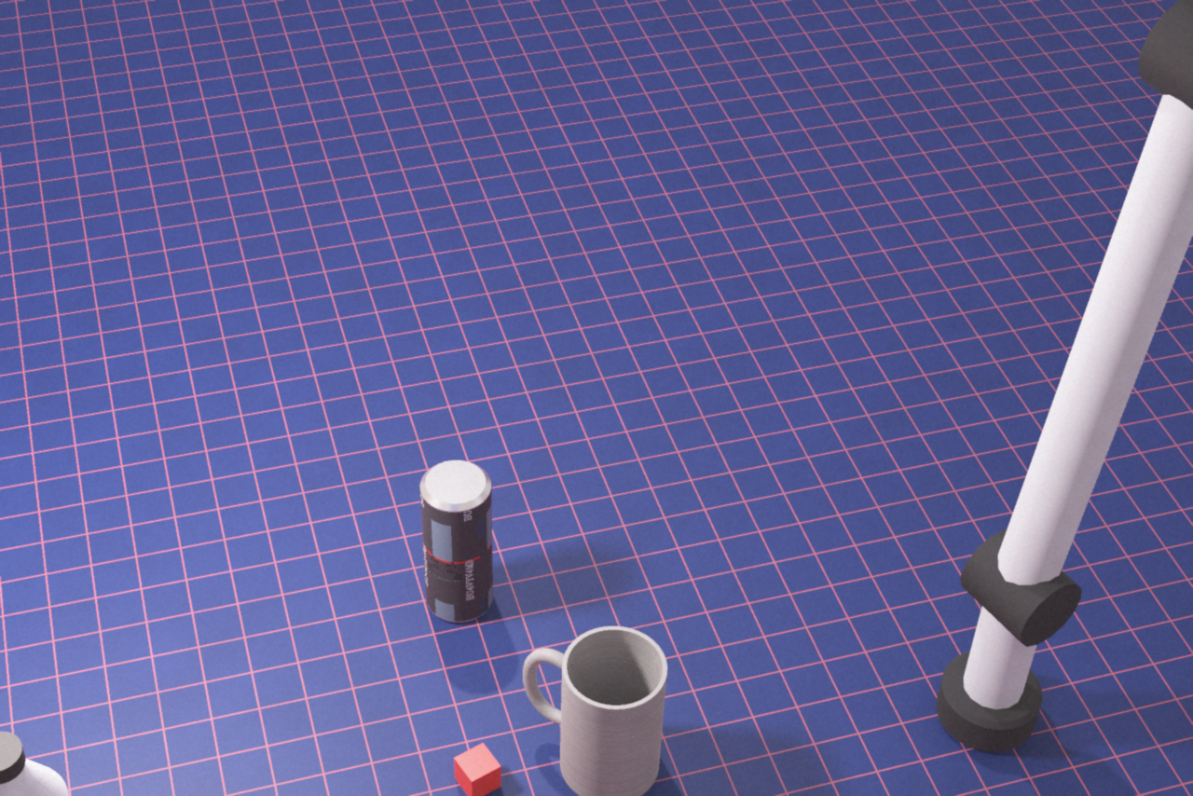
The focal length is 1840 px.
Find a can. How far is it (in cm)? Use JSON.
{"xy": [457, 540], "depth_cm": 137.7}
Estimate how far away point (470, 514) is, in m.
1.362
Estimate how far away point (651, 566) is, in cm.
149.5
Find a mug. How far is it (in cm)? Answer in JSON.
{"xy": [601, 732], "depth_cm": 127.0}
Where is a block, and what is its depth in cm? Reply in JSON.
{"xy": [477, 771], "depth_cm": 131.5}
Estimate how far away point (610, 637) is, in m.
1.307
